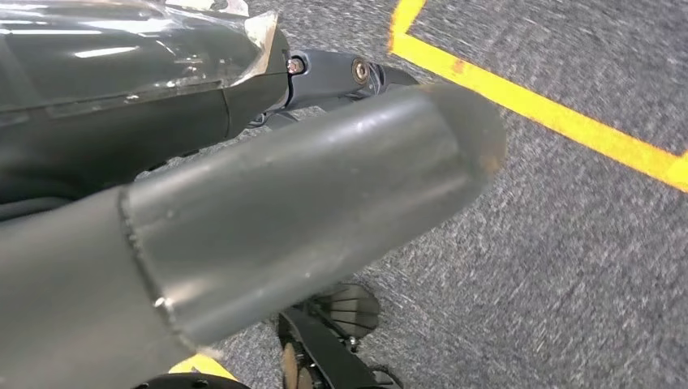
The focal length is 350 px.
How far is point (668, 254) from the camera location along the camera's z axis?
0.27 meters

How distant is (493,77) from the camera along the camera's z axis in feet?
0.96

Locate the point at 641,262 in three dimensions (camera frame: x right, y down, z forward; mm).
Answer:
(233, 52, 272)

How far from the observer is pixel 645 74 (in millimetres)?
271

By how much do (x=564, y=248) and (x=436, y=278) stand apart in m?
0.10

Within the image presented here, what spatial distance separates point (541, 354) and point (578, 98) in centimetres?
21.1

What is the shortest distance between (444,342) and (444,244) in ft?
0.28

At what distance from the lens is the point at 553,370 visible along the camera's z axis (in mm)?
285

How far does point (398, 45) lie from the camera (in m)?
0.31

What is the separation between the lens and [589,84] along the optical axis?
27.9 centimetres

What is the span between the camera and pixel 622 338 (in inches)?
10.83

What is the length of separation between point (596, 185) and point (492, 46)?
0.463ft

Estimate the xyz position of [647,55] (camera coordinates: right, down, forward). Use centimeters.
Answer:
(23.6, -11.0, 27.0)

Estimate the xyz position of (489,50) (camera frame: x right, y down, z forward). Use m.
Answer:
(0.122, -0.123, 0.293)

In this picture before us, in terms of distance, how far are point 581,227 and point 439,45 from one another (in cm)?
19.0

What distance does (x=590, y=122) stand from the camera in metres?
0.28

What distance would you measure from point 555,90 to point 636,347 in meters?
0.21

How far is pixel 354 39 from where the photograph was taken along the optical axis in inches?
12.47
